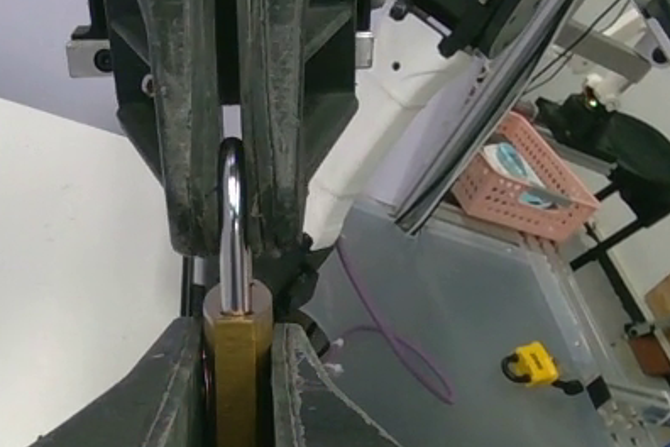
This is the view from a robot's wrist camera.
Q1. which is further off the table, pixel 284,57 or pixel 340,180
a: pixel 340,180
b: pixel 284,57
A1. b

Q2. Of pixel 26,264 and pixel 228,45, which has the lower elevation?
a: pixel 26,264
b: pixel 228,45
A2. a

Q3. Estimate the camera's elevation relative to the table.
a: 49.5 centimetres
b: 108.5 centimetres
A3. a

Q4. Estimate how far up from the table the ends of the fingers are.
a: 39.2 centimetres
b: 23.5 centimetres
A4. a

